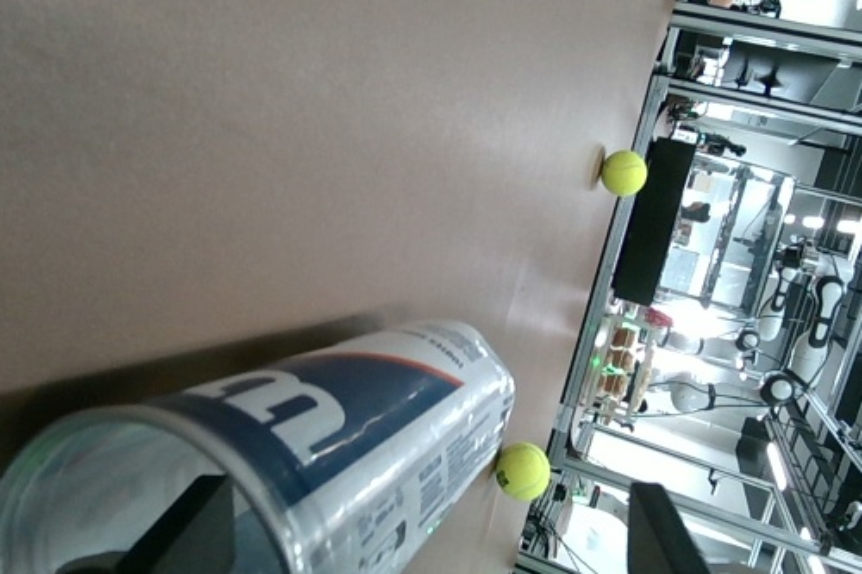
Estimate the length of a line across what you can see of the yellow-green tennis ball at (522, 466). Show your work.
Physical size ≈ 6.7 cm
Edges: (522, 443), (522, 499)
Apparent size = 499 − 443 = 56 px
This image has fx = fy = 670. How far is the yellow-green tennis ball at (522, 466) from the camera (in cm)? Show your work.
Depth = focal length × physical size / apparent size = 670 × 6.7 / 56 = 80.2 cm
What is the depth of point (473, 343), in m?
0.277
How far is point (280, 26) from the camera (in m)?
0.185
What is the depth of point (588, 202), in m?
0.989
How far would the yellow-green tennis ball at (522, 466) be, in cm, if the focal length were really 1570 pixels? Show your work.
Depth = focal length × physical size / apparent size = 1570 × 6.7 / 56 = 187.8 cm
